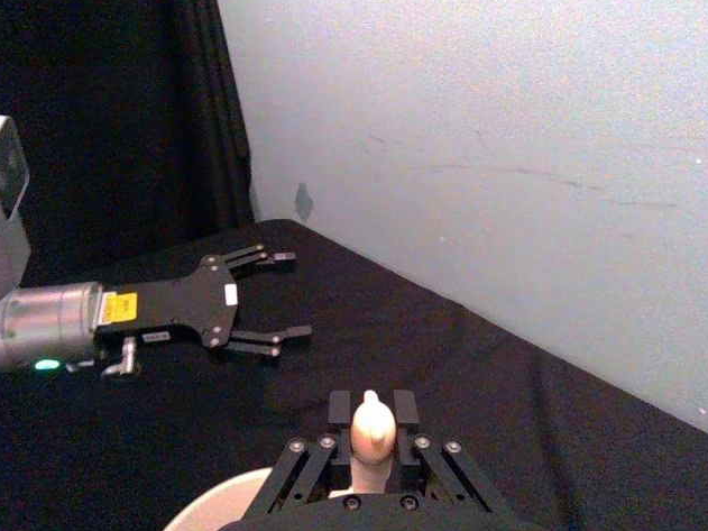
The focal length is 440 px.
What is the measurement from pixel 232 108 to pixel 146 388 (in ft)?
2.00

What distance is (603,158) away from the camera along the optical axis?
0.36 meters

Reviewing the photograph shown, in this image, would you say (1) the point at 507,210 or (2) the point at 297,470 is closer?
(2) the point at 297,470

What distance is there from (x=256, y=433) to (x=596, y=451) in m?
0.28

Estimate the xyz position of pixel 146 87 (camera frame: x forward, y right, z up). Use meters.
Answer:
(0.806, -0.383, 0.330)

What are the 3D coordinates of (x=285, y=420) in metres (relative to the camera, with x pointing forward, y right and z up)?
(0.393, -0.061, -0.138)

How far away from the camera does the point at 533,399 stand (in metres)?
0.39

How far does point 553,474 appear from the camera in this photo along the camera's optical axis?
327 mm

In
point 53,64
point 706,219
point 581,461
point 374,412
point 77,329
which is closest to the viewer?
point 374,412

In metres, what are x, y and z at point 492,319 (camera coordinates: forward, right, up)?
(0.513, 0.160, -0.062)

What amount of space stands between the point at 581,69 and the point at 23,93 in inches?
31.73

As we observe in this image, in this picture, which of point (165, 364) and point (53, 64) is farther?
point (53, 64)

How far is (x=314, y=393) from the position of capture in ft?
1.38

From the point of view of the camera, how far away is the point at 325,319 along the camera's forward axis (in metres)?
0.53

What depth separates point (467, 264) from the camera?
51.8 centimetres

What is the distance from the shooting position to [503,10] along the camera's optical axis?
38.3 centimetres

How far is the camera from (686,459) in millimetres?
330

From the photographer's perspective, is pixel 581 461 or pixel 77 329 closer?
pixel 77 329

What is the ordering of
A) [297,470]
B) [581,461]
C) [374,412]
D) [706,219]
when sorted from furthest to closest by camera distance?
[581,461] > [706,219] > [374,412] > [297,470]

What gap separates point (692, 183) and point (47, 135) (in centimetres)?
88.5

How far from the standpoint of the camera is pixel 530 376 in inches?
16.53

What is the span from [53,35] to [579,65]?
0.78 meters

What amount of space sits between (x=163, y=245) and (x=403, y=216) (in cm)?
56.5
